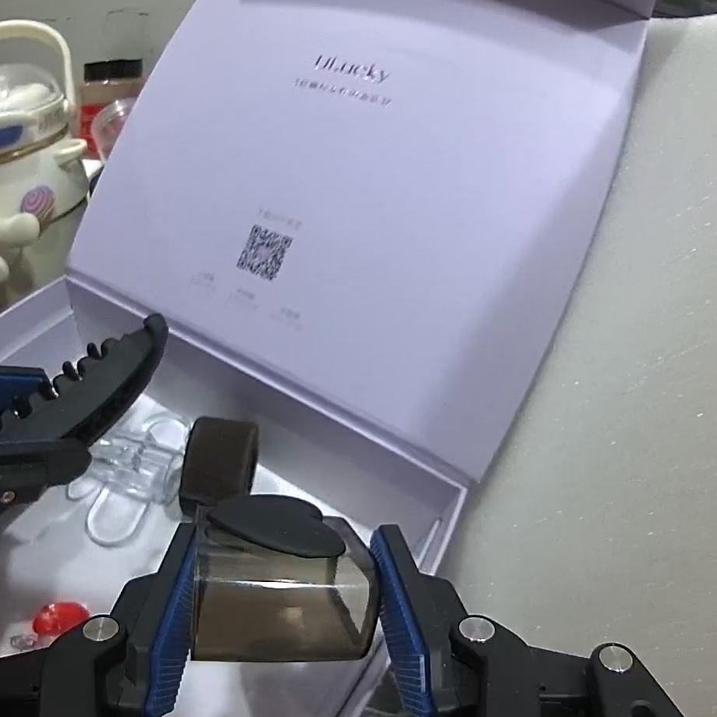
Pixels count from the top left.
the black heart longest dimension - 2.8 cm
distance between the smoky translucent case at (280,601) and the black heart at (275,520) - 1.8 cm
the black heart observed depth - 10.2 cm
